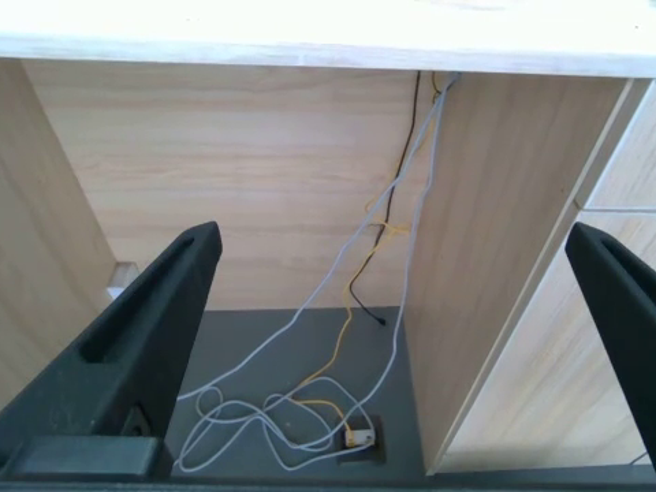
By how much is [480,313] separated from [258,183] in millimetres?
570

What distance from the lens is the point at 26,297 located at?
845mm

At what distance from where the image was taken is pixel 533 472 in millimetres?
953

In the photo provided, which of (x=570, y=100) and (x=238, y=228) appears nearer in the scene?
(x=570, y=100)

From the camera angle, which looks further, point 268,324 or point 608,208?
point 268,324

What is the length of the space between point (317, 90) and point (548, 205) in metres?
0.536

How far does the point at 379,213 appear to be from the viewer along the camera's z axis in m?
1.087

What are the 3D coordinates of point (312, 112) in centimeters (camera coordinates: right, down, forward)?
(-2.7, -25.8, 91.1)

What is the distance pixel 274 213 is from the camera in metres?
1.096

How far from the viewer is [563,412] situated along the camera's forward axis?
2.448 feet

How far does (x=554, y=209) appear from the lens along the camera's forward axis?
462mm

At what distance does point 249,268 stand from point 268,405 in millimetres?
348

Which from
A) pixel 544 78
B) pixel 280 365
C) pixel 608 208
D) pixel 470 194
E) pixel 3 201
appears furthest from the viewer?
pixel 280 365

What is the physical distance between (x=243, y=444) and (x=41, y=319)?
1.694 ft

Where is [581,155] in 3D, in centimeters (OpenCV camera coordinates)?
(23.6, -8.4, 41.4)

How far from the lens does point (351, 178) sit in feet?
3.338

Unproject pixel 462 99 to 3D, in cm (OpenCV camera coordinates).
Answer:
(22.5, -24.3, 75.7)

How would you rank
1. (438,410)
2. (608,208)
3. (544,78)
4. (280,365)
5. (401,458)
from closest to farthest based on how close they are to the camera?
(608,208)
(544,78)
(438,410)
(401,458)
(280,365)

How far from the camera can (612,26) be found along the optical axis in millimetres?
360

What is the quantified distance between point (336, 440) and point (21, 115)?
92.2 centimetres

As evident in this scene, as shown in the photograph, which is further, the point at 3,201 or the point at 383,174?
the point at 383,174

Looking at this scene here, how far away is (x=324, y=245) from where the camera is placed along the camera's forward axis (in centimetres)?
116.6

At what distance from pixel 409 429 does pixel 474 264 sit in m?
0.588
